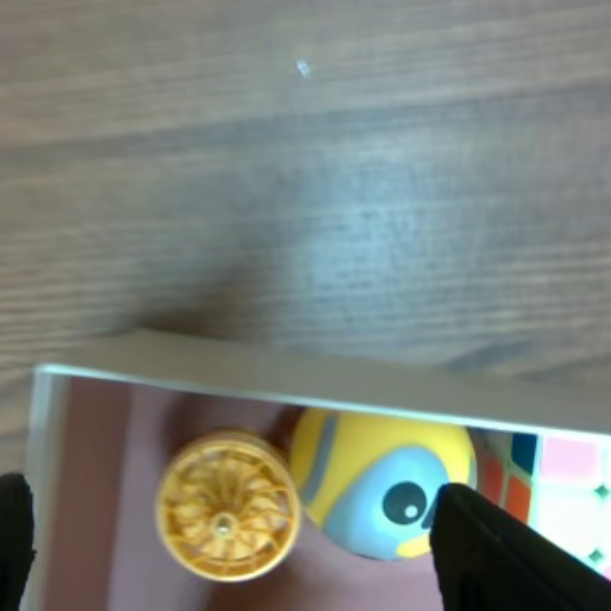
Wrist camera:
[request] How far is the round yellow toy at column 375, row 464 displaced sideways from the gripper fingers?
[reply] right 0.041 m
[request] how much further does the gripper need to advance to be level with the round yellow toy at column 375, row 464
[reply] ~0.052 m
